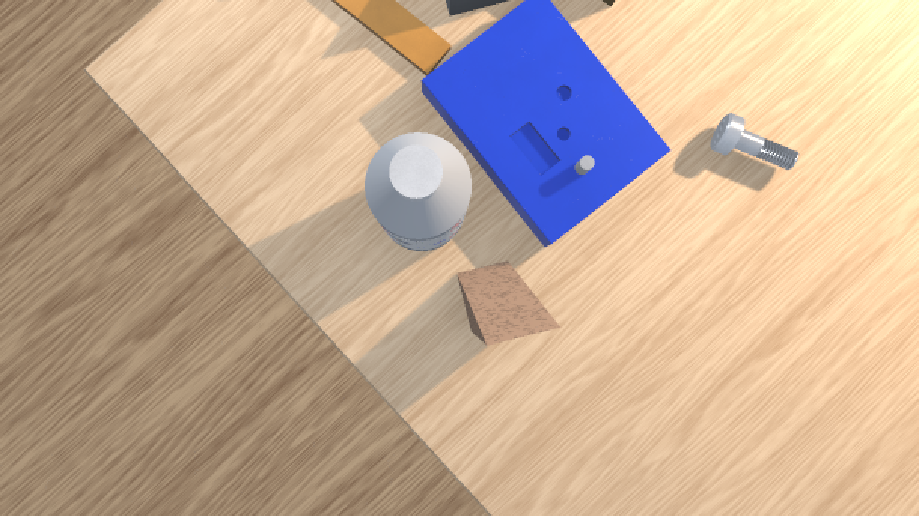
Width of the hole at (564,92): 1.2 centimetres
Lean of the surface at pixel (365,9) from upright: 89°
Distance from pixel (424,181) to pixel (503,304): 9.9 centimetres
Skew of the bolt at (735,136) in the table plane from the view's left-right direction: 23°
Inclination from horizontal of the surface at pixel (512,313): 75°
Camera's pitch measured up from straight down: 4°
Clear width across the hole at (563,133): 1.0 centimetres
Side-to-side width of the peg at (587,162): 1.0 centimetres
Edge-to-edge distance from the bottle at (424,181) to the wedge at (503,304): 2.4 centimetres
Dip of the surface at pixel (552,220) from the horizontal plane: 0°
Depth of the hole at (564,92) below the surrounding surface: 0.5 centimetres
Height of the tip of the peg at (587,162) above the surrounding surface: 2.0 centimetres
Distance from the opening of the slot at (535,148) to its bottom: 0.6 centimetres
